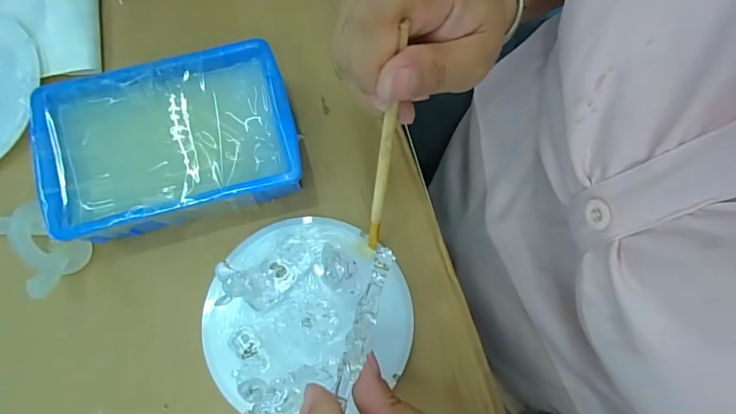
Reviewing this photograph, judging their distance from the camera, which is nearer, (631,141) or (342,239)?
(631,141)

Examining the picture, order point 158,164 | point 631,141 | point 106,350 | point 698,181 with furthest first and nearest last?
point 106,350, point 158,164, point 631,141, point 698,181

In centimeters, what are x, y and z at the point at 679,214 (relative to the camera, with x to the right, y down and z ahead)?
(13.0, 0.3, 18.5)

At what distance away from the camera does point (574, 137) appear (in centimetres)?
21.8

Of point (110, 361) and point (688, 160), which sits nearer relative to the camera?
point (688, 160)

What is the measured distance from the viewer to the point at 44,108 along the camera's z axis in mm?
259

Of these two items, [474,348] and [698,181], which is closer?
[698,181]

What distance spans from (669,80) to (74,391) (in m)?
0.363

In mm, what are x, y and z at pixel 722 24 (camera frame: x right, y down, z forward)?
(136, -70, 170)

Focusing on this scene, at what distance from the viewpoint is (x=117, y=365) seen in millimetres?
281

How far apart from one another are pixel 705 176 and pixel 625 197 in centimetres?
3.1

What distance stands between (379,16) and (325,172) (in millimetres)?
164

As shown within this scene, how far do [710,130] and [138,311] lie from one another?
1.060 feet

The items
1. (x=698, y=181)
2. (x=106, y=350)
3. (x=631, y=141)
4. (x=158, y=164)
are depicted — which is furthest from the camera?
(x=106, y=350)

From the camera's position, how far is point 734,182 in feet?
0.549

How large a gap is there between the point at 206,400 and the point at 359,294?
117mm

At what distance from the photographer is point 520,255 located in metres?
0.334

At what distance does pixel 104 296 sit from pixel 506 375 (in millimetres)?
324

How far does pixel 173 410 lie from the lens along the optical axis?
0.898 ft

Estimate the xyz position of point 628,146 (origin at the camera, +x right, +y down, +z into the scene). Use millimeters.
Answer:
(116, -27, 197)

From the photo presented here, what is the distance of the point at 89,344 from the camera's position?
283mm

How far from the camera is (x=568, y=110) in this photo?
219 mm

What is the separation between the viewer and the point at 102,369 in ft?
0.917
